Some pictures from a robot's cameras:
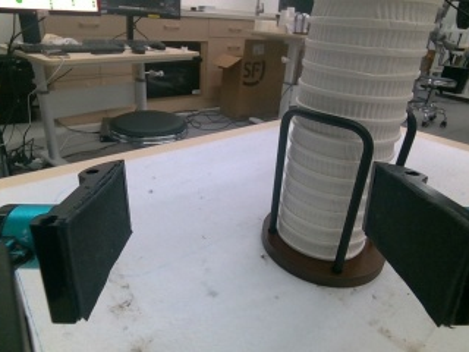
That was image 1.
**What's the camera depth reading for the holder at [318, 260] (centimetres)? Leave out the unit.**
25.9

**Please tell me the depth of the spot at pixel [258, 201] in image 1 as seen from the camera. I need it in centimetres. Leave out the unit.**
35.7

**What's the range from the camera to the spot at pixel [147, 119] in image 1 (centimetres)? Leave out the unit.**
129.4

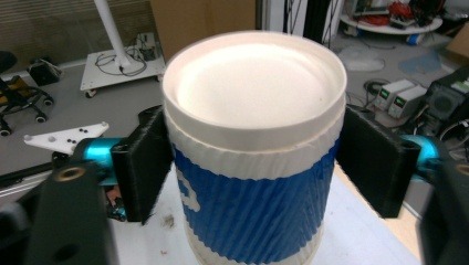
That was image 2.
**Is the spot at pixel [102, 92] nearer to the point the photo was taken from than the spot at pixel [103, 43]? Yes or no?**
Yes

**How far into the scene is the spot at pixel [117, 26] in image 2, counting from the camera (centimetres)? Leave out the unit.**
219.2

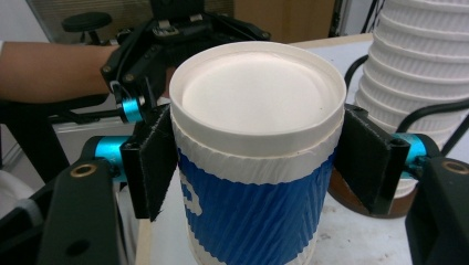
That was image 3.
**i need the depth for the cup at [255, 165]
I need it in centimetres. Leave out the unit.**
6.7

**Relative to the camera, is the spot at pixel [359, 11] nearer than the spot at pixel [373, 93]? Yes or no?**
No

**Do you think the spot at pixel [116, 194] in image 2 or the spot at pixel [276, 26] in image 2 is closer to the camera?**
spot at pixel [116, 194] in image 2

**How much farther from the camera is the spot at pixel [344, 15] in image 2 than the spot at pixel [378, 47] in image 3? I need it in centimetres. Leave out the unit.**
238.8

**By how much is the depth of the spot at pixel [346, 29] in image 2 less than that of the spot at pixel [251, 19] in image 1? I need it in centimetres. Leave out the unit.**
40.2

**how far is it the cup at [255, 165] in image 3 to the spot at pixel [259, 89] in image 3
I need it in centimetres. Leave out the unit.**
2.7

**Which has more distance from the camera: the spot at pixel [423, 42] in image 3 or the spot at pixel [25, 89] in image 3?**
spot at pixel [25, 89] in image 3

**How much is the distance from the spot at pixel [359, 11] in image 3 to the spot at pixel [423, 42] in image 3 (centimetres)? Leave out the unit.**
213.3

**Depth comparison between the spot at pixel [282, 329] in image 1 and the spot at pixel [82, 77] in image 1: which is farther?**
spot at pixel [82, 77] in image 1

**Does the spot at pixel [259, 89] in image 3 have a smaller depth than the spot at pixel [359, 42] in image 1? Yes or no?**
Yes

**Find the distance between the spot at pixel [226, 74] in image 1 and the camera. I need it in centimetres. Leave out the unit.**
273.4

